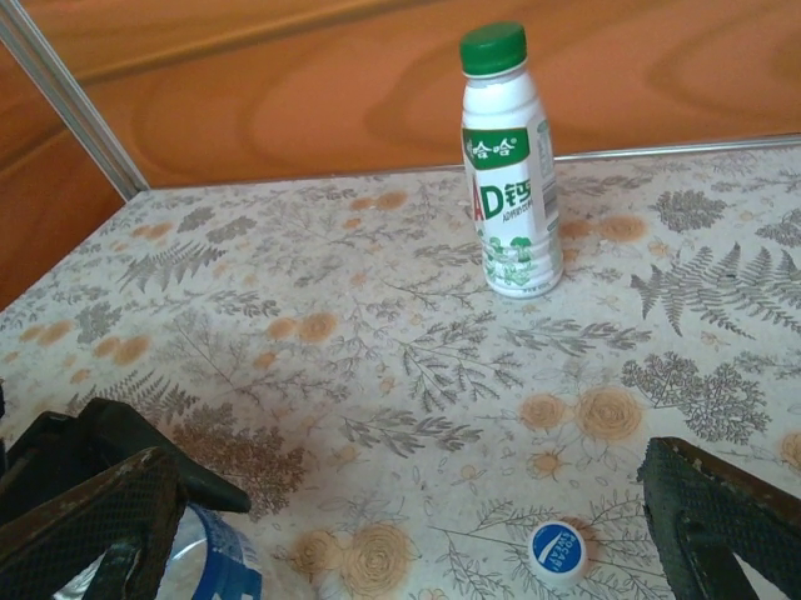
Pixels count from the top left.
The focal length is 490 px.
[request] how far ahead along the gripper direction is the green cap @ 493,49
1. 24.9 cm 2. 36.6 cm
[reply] 1.
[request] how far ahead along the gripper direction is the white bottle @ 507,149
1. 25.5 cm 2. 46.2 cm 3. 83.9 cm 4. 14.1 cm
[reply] 1.
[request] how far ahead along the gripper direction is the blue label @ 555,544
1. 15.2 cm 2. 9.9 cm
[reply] 2.
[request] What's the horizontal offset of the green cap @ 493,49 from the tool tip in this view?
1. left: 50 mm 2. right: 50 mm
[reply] 2.
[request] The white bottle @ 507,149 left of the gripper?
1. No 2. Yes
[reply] 1.
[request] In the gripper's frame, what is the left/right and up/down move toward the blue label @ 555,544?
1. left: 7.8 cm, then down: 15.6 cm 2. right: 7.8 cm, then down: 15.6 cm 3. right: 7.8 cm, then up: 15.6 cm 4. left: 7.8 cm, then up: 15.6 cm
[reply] 2.
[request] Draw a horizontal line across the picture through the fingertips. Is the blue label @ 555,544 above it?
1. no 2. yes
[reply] 1.
